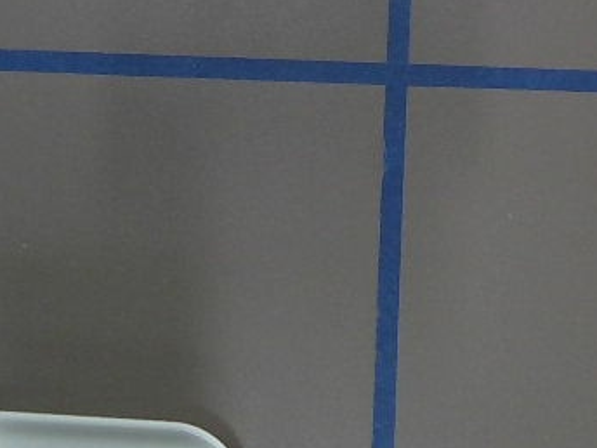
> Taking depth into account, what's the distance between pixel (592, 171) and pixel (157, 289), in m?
around 0.203 m
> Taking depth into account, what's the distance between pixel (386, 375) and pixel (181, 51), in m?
around 0.173 m
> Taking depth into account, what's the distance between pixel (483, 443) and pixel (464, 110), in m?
around 0.150 m
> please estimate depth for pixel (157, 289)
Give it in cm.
around 36.0 cm
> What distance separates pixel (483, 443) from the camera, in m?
around 0.364 m
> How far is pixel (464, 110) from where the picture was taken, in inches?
around 14.4 in
